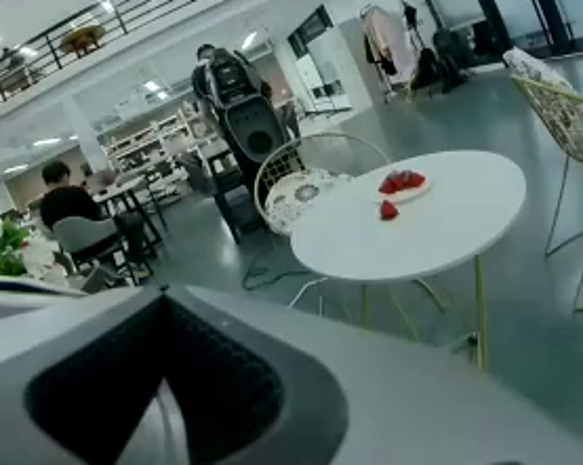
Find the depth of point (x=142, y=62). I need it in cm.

415.3

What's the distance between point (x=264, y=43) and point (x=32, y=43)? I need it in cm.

443.8

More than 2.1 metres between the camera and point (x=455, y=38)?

Yes

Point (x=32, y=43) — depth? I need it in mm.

3500

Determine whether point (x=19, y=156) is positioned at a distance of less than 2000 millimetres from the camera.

No

